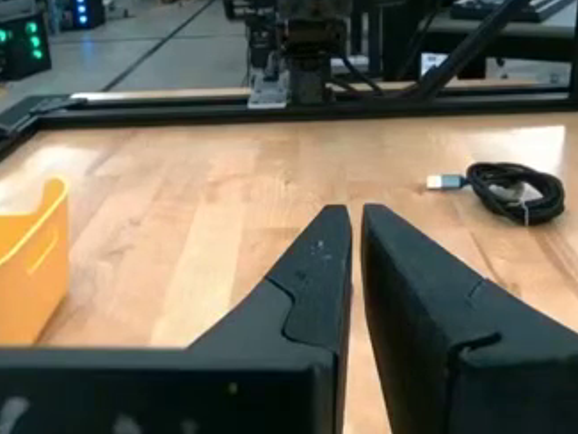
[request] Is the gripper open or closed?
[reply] Nearly closed, with a narrow gap
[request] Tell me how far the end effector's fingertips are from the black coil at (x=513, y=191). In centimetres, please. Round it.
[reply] 44 centimeters
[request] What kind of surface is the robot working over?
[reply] A light wooden tabletop
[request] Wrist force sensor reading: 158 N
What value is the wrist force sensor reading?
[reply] 158 N
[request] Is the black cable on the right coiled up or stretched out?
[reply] The black cable is coiled up.
